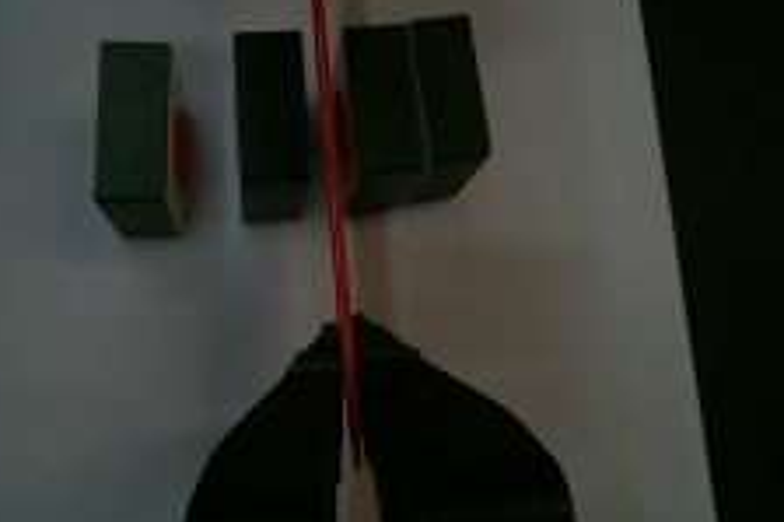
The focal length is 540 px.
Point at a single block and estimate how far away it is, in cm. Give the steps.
Position in the image: (267, 120)
Endpoints: (240, 128), (307, 124)
Apparent span = √((307 − 240)² + (128 − 124)²) = 67 px
Physical span ≈ 1.7 cm
Distance = focal length × physical span / apparent span = 540 × 1.7 / 67 = 13.7 cm
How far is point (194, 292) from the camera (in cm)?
16.1
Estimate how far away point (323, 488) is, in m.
0.075
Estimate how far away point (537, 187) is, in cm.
17.8
